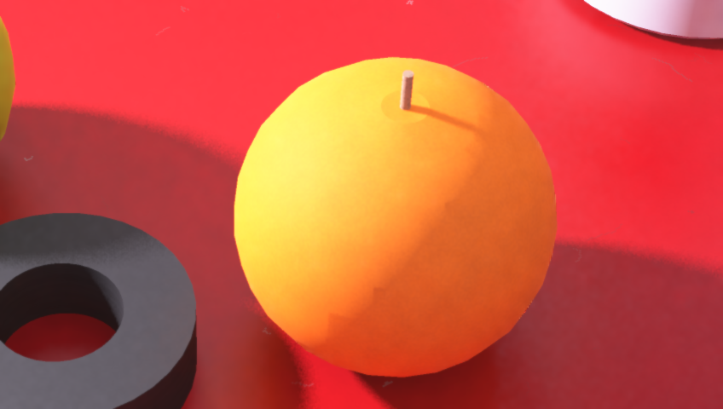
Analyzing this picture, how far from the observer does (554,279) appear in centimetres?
49.0

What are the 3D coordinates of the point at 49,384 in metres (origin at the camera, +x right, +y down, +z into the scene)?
(-0.073, 0.042, 0.432)

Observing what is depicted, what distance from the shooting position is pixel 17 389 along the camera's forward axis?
43.0 centimetres

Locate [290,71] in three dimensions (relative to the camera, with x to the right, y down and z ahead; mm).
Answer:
(-21, -39, 543)

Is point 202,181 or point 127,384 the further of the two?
point 202,181

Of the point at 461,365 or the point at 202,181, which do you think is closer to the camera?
the point at 461,365

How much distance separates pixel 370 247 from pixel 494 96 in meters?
0.054

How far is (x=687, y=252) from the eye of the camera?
499 millimetres

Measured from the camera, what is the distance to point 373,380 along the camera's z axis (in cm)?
46.2

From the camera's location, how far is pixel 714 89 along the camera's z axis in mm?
547

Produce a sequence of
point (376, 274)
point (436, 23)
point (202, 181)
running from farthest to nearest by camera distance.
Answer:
1. point (436, 23)
2. point (202, 181)
3. point (376, 274)

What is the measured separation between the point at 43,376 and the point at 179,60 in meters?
0.140

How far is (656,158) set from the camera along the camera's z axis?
525 millimetres

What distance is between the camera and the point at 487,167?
1.384 ft

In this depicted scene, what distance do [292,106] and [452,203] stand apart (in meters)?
0.049

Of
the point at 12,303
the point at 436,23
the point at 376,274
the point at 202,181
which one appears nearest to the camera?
the point at 376,274

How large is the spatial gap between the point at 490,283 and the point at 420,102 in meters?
0.045

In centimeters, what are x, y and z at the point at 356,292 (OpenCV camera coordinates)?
(-0.1, 2.0, 41.8)

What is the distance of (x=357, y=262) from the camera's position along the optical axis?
0.416m

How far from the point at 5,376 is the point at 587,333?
0.149 m

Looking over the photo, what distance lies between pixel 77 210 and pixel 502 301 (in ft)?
0.434

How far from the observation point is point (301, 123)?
0.430 metres
